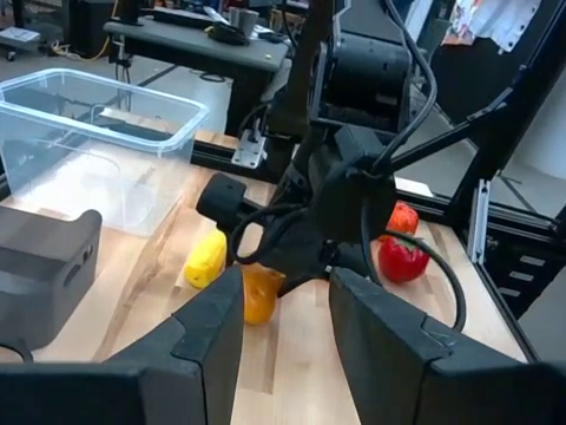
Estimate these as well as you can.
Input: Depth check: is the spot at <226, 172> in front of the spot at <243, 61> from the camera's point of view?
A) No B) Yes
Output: B
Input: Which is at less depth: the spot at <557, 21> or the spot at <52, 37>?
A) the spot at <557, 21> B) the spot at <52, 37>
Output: A
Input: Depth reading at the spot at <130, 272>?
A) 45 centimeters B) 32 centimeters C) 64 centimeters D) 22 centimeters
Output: A
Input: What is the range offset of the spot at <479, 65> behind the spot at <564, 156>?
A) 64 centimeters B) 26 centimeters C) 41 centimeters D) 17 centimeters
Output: A
